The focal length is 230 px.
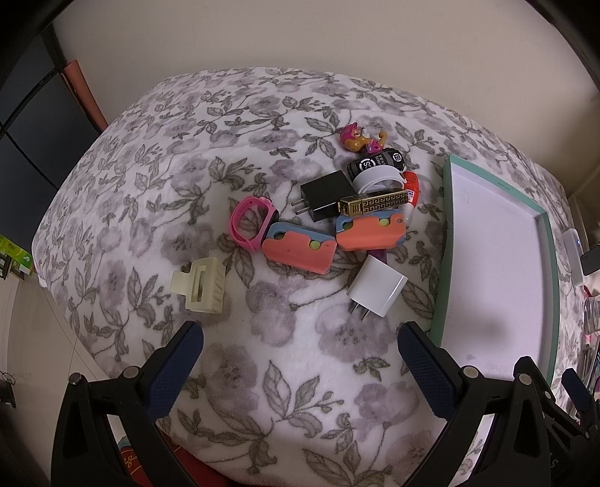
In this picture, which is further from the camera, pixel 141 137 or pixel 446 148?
pixel 141 137

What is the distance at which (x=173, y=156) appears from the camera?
31.5 centimetres

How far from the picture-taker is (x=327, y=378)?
0.628 feet

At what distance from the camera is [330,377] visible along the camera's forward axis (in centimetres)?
19.2

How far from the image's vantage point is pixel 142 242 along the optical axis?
0.257 m

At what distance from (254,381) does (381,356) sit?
12.3 centimetres

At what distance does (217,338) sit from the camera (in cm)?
21.0

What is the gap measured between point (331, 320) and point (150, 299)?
0.673ft

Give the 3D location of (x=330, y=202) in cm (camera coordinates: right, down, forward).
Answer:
(3.3, -5.7, 23.2)

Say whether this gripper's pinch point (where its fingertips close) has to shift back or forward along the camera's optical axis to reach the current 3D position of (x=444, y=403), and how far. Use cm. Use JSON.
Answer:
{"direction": "back", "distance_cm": 7.1}

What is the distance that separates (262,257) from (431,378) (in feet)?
0.650

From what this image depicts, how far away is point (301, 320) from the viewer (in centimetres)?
21.4

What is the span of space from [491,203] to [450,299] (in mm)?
186

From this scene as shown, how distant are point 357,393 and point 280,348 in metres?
0.086

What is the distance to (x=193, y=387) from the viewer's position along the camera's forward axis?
18.9 cm

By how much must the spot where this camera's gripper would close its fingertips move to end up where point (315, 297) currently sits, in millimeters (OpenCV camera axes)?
(17, 4, 92)

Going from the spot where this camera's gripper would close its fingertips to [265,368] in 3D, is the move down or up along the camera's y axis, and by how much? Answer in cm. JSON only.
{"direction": "down", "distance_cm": 7.0}

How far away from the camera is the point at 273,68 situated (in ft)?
1.419

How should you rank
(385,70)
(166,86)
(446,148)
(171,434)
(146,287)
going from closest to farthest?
(171,434)
(146,287)
(446,148)
(385,70)
(166,86)

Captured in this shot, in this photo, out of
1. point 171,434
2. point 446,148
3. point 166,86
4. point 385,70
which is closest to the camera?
point 171,434

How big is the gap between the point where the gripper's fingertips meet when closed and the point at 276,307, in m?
0.093

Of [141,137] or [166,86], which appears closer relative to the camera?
[141,137]

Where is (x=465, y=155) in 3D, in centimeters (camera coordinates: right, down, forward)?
(28.8, -17.7, 29.2)

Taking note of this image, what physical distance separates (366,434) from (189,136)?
1.634ft

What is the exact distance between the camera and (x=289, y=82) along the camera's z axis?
393mm

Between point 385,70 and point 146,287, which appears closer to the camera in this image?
point 146,287

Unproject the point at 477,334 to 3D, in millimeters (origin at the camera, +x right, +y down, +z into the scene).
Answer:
(200, 87, 191)
